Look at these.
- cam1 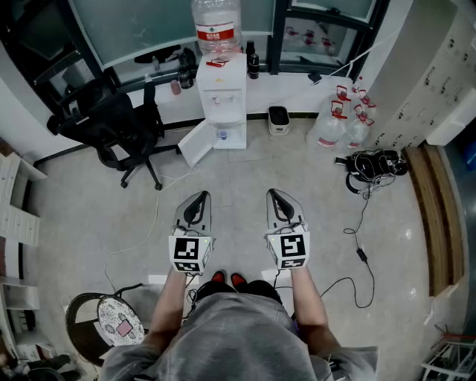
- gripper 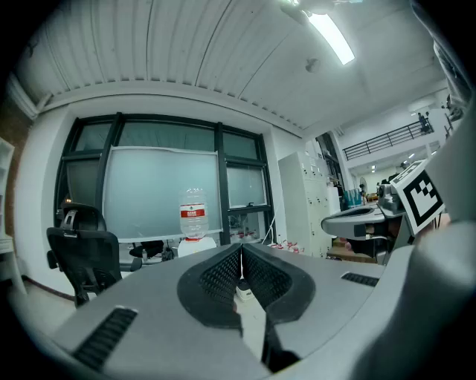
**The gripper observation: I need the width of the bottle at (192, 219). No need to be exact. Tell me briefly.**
Around 0.21 metres across.

